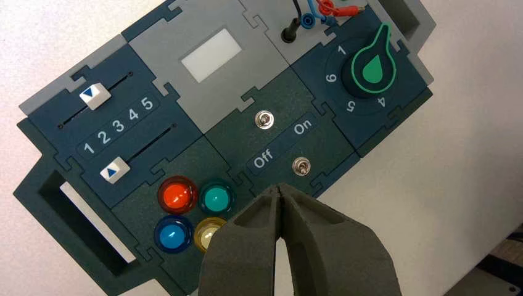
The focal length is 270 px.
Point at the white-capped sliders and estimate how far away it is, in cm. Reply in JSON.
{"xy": [95, 96], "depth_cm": 20.4}
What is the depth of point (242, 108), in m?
0.23
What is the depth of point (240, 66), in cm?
22.9
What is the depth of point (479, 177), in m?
0.36
